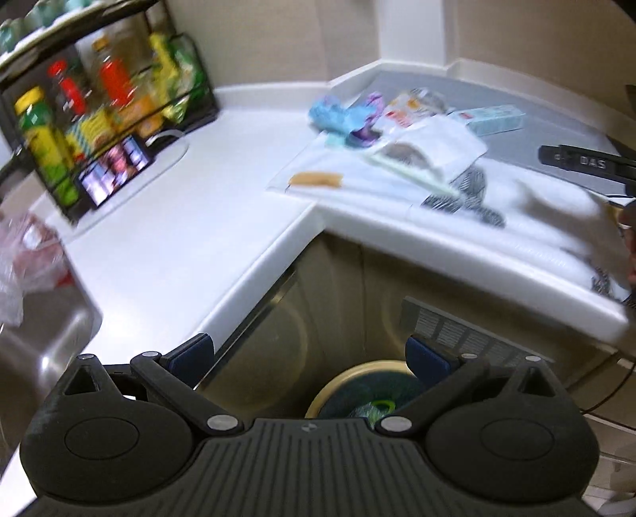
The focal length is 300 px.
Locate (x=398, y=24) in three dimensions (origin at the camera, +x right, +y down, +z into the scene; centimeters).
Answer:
(17.5, -50.5, 43.2)

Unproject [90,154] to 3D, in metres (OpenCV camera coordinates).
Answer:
(-0.390, -0.206, 0.384)

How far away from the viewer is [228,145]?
1.397 feet

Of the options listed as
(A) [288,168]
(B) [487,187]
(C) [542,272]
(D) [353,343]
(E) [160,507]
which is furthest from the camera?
(D) [353,343]

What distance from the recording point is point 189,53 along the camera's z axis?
0.462 m

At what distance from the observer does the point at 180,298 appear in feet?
0.801

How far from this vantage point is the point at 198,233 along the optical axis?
0.297m

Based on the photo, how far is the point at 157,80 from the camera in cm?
43.6

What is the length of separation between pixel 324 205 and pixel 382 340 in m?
0.318

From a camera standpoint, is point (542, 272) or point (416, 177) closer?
point (542, 272)

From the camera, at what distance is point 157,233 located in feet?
1.043

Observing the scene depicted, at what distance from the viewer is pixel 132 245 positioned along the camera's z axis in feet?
1.033

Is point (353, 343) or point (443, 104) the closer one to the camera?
point (443, 104)

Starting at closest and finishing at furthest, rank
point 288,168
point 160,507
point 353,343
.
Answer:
point 160,507, point 288,168, point 353,343

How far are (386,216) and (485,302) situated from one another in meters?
0.148

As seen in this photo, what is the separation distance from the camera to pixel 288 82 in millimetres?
468

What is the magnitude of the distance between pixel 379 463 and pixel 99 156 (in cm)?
57.4

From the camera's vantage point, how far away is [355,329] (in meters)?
0.548

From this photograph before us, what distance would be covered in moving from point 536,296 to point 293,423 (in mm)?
246

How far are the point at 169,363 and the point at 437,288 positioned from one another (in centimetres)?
30.3

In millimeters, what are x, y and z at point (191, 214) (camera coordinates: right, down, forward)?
(-140, -67, 323)

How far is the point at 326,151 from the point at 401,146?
0.089m

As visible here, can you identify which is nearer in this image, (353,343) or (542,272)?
(542,272)
